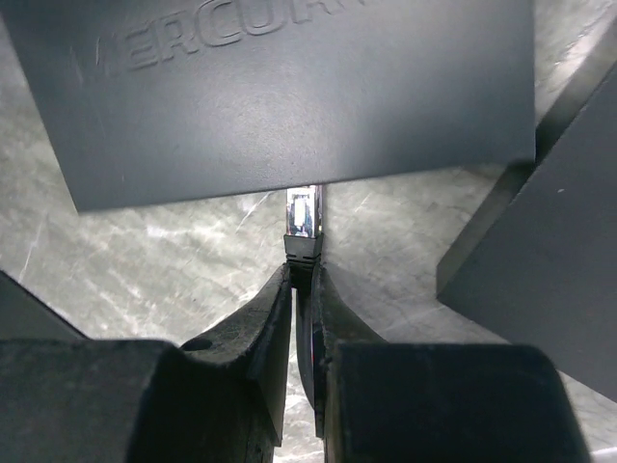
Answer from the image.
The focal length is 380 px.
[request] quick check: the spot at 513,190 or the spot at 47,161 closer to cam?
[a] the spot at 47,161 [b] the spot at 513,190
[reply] b
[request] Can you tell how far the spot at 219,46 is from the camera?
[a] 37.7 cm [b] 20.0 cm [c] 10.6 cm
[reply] c
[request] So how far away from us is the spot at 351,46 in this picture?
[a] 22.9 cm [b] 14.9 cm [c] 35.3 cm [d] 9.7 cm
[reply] d
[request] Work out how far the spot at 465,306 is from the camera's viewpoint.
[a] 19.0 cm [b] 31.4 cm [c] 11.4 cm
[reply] c
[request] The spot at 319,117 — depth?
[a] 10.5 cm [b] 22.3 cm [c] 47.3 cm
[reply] a
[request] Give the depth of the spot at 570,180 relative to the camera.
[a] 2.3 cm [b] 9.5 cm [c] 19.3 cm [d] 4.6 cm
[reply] b
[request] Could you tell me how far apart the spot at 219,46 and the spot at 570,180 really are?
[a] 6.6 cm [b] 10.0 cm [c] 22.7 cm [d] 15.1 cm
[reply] b
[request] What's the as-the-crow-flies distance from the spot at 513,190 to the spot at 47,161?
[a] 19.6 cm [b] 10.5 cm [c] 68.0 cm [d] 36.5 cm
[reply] a
